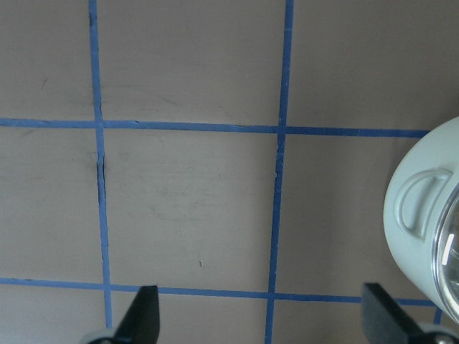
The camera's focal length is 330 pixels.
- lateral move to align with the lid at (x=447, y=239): Right by 20 centimeters
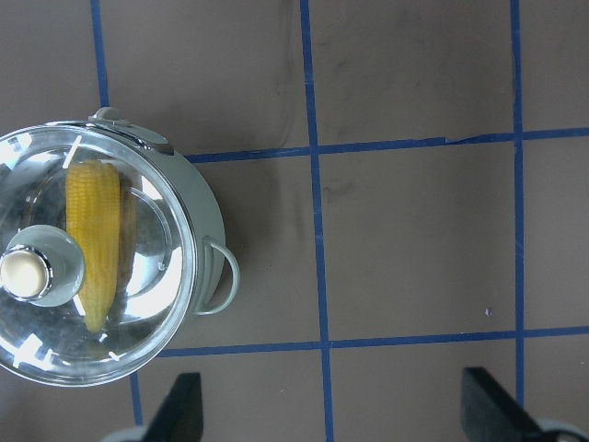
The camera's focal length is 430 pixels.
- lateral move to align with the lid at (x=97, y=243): Left by 20 centimeters
